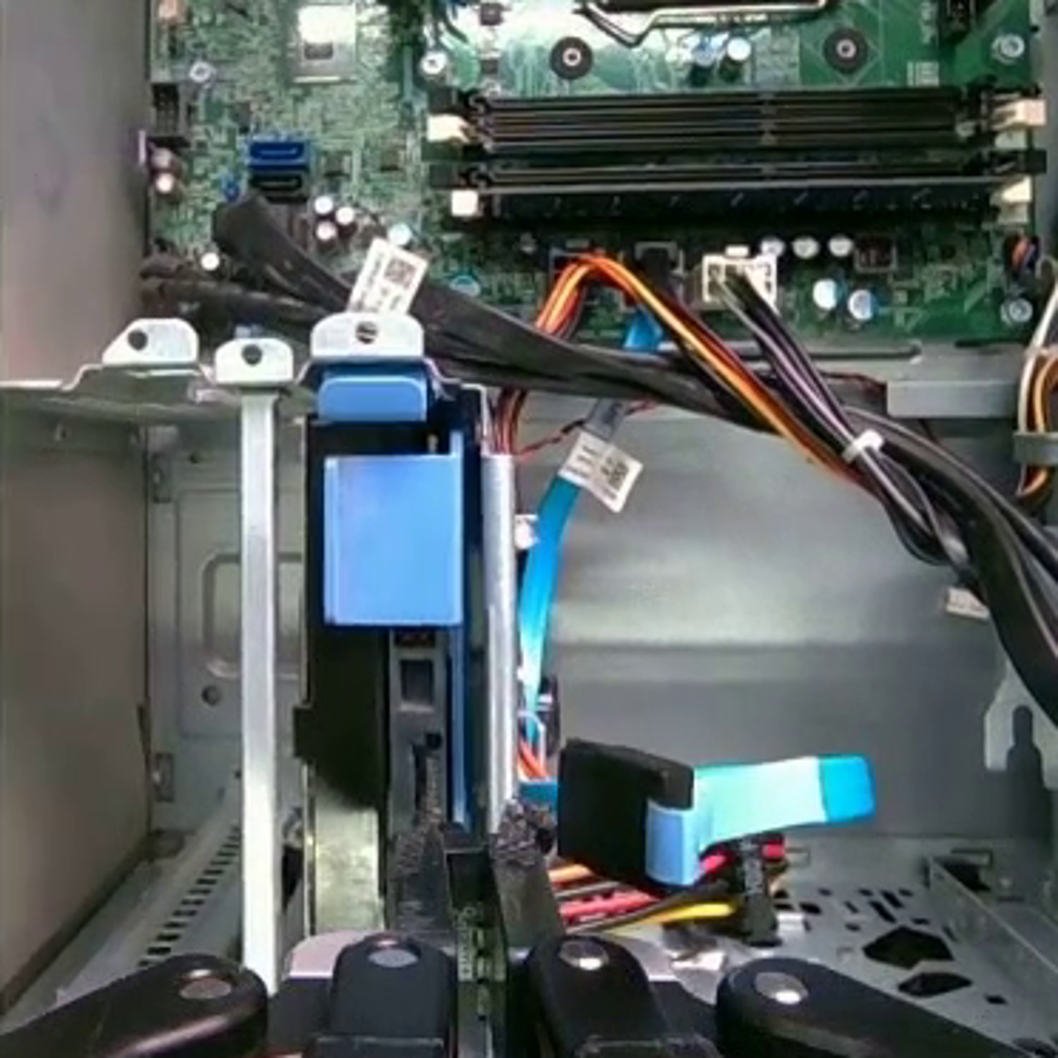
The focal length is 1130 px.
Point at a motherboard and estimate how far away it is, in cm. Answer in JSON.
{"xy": [507, 9], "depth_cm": 31.4}
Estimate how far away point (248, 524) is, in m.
0.18
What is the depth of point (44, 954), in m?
0.23
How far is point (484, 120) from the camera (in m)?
0.30
